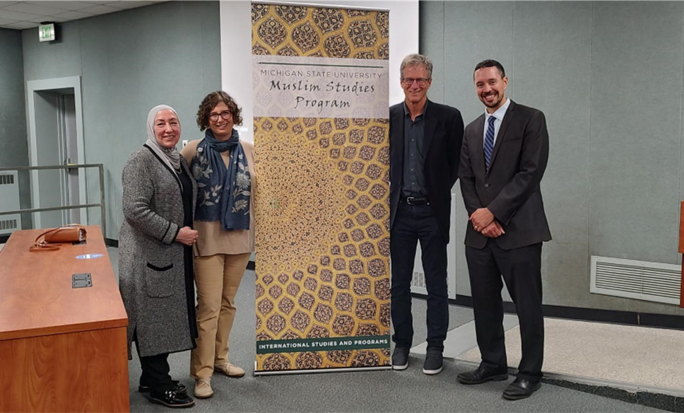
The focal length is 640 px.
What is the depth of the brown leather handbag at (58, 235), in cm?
346.9
